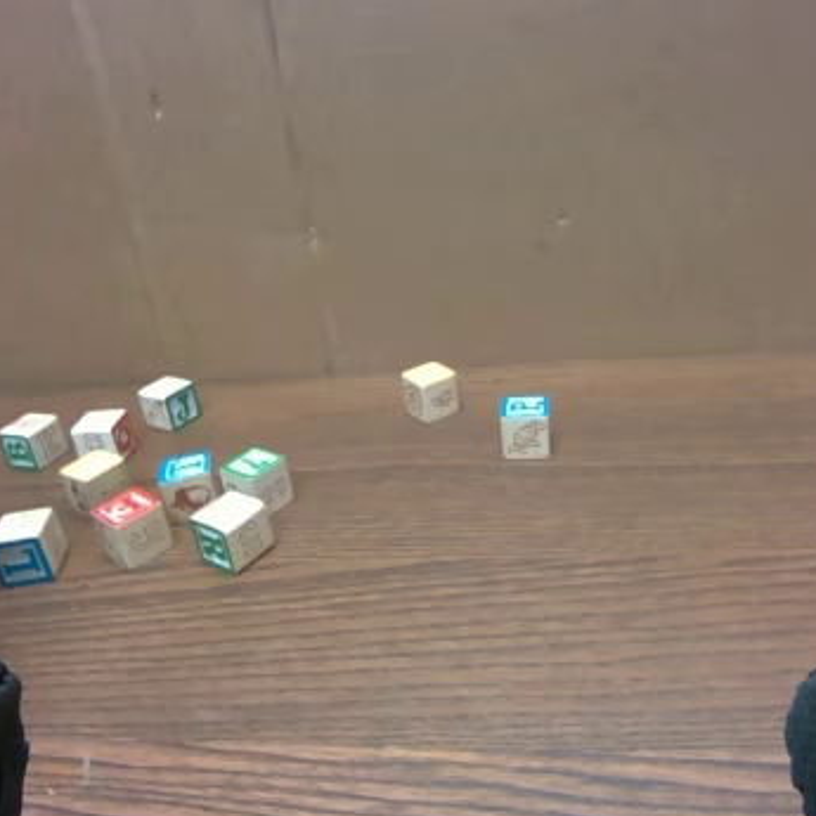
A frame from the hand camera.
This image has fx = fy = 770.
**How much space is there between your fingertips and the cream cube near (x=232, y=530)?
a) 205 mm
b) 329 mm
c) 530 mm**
b

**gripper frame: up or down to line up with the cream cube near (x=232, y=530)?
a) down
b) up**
a

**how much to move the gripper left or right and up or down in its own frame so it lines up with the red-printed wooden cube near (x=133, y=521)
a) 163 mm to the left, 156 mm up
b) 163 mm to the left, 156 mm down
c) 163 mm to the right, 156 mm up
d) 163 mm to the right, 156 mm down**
b

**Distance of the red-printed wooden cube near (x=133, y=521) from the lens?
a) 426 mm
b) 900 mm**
a

